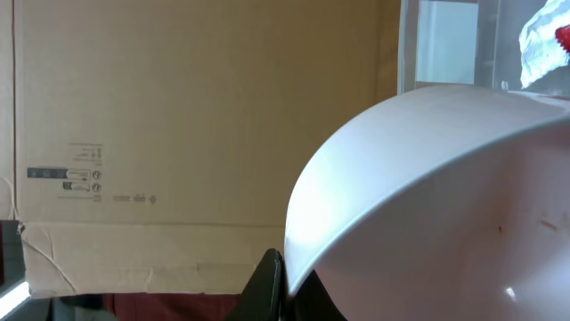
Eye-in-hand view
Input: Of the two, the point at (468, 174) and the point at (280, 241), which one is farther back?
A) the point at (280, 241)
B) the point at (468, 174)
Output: A
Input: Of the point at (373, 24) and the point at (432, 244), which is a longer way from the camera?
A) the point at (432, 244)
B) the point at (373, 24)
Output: B
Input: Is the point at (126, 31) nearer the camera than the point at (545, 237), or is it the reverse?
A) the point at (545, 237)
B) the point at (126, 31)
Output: A
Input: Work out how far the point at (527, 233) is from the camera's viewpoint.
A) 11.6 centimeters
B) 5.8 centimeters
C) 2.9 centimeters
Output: A
